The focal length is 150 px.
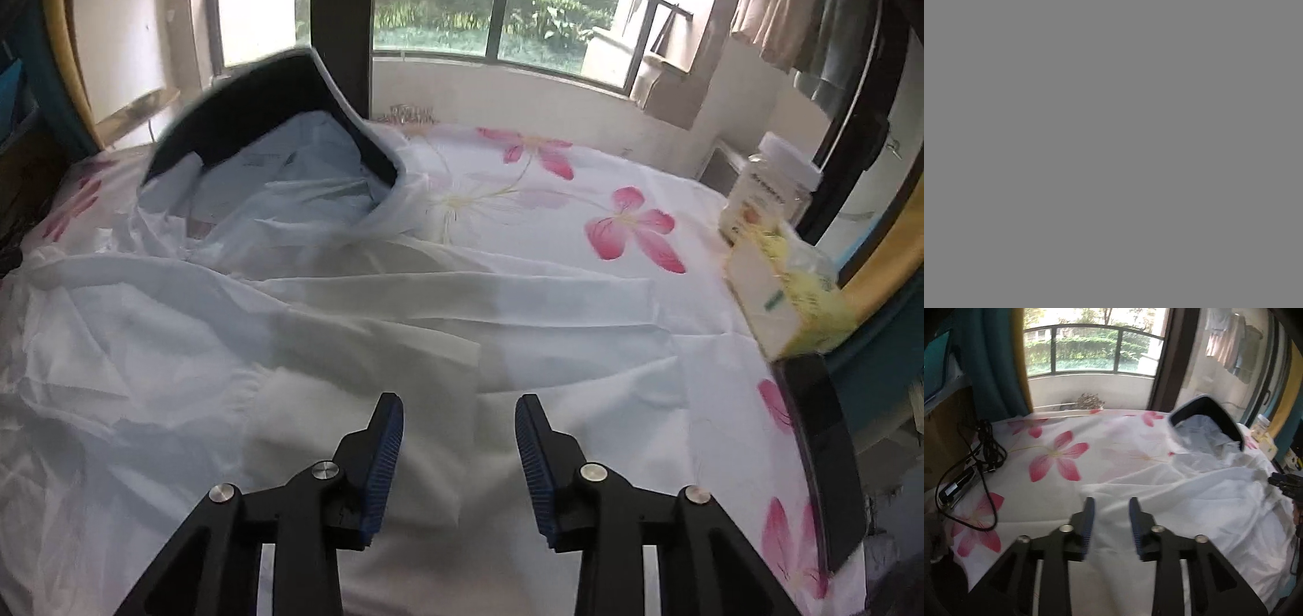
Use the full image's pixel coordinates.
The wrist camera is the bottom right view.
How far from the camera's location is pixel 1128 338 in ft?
4.052

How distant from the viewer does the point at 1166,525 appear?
5.91 inches

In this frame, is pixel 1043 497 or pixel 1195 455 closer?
pixel 1043 497

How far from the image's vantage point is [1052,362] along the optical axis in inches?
48.25

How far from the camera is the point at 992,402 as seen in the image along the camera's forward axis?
19.3 cm

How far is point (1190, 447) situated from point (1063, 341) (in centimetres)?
167.7

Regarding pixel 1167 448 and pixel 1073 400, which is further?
pixel 1073 400

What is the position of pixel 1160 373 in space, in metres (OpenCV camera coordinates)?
(0.151, -0.280, 0.377)

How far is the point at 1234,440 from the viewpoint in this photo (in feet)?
0.933

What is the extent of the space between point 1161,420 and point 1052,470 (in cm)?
27.9

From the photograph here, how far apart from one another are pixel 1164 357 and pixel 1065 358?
143.3 centimetres

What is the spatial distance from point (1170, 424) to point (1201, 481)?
11.4 centimetres

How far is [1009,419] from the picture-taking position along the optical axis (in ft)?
0.794

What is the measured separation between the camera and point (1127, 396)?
1708 mm

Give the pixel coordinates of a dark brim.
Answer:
[1208, 412]

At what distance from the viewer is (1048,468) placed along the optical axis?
0.193m

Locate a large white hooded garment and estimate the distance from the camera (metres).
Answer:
[1196, 497], 0.183 metres

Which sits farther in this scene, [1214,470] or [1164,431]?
[1164,431]

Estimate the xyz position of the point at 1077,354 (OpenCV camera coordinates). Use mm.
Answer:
(-381, -1211, 1275)
